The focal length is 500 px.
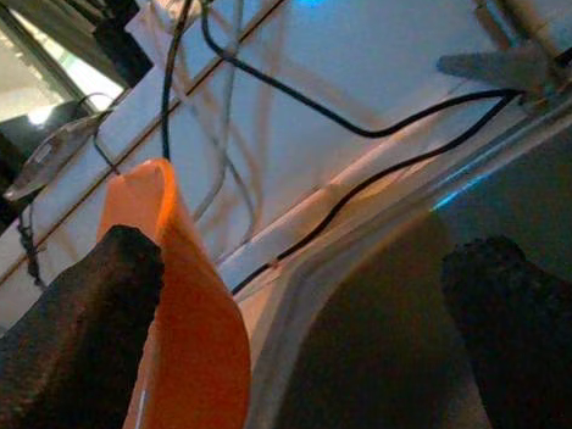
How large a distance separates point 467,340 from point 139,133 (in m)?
0.453

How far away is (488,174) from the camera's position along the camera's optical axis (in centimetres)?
38.1

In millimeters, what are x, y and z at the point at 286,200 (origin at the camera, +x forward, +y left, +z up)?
(527, 0, 15)

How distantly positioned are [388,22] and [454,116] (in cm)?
10.2

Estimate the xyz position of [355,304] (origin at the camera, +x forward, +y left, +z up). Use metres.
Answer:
(0.401, -0.057, -0.073)

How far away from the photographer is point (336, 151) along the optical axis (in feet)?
1.614

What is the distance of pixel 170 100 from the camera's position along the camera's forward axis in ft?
1.520

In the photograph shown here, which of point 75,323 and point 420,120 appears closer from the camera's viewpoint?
point 75,323

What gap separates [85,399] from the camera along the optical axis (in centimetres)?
6.5

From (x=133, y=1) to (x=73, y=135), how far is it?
15.2 cm

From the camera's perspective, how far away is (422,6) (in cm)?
40.8

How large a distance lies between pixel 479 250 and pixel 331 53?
380 millimetres

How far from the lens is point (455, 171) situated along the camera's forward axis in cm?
40.2

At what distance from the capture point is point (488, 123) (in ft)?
1.416

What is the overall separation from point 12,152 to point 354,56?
436 mm

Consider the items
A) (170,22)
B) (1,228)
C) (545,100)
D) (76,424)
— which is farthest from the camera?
(1,228)

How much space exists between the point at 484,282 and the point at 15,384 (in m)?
0.075

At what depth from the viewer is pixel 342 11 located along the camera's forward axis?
0.423 m

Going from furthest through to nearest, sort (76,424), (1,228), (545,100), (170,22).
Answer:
(1,228) → (170,22) → (545,100) → (76,424)

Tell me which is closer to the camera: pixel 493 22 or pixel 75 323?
pixel 75 323

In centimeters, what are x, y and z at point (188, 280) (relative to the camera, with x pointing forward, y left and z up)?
(13.2, 2.7, -1.8)

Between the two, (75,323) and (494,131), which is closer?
(75,323)

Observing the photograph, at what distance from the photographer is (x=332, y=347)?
0.375 metres
